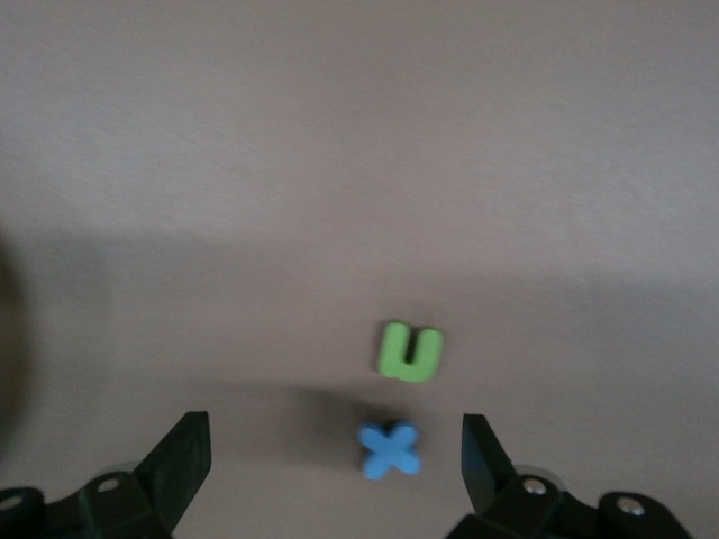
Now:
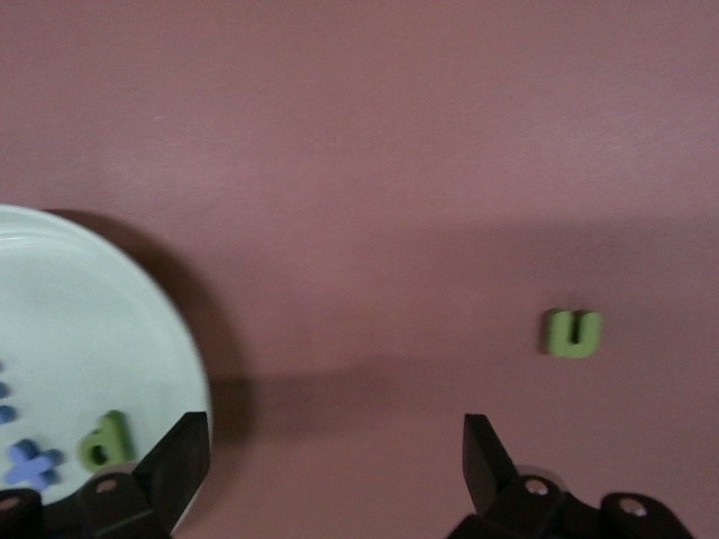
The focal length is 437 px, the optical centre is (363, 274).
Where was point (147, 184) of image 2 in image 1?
out of view
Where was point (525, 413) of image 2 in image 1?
[346, 438]
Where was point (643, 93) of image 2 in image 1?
[518, 87]
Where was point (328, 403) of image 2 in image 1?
[122, 391]
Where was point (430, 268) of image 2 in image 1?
[256, 251]
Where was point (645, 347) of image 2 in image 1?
[493, 381]
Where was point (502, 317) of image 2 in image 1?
[332, 320]
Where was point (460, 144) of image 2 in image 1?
[305, 113]
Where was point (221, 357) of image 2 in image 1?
[6, 318]
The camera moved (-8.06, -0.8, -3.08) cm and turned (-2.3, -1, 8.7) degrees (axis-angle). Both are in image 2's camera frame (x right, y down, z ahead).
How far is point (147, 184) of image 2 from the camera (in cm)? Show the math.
Same point in image 1: out of view, so can't triangulate
Estimated depth: about 22.2 cm
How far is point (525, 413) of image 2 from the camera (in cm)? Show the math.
Same point in image 1: (346, 438)
Lens distortion: small
Corrected for the turn = (346, 438) rotated by (2.3, 1, -8.7) degrees = (377, 418)
Shift in x = 377 - 525 = -148 px
Pixels from centre = 377 - 363 = 14 px
Depth = (focal length * move right - pixels from centre * move ahead) / shift = (437 * (-8.06) - 14 * (-3.08)) / (-148) = (-3522.22 - (-43.12)) / (-148) = -3479.1 / (-148) = 23.5 cm
